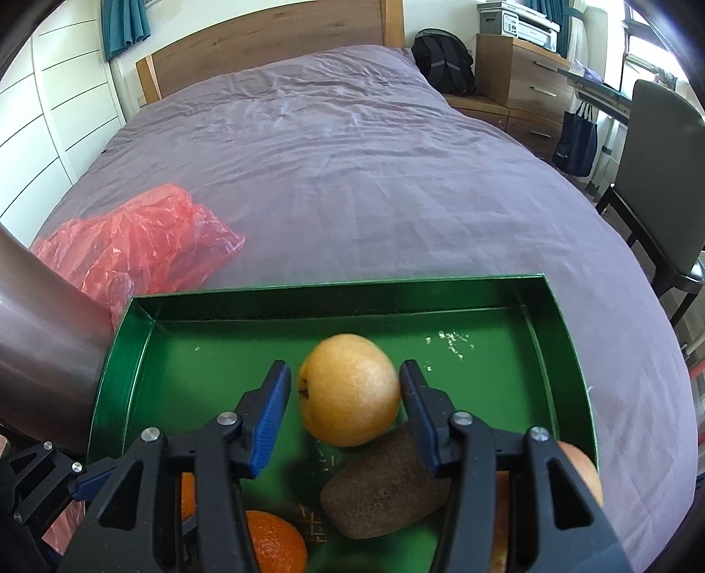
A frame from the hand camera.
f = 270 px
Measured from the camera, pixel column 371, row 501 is 0.083 metres away.
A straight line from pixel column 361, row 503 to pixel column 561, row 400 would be 0.125 metres long.
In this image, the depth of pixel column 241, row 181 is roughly 0.296 metres.
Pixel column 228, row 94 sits 0.809 metres from the camera.
